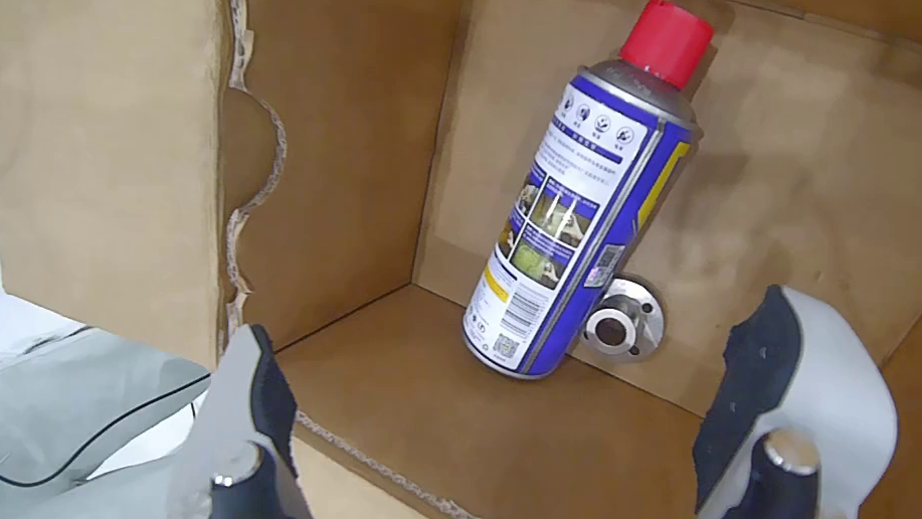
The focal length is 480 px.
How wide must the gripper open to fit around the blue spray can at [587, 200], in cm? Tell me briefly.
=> The blue spray can at [587, 200] is roughly 6.5 cm across.
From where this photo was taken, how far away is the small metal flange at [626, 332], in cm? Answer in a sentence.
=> The depth of the small metal flange at [626, 332] is 28.2 cm.
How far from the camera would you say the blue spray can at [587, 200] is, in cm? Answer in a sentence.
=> Looking through the camera, the blue spray can at [587, 200] is about 21.7 cm away.
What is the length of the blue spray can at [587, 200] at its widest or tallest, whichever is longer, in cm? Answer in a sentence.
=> The overall length of the blue spray can at [587, 200] works out to 19.6 cm.
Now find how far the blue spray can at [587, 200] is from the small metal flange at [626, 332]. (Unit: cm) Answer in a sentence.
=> A string stretched from the small metal flange at [626, 332] to the blue spray can at [587, 200] would measure 9.7 cm.
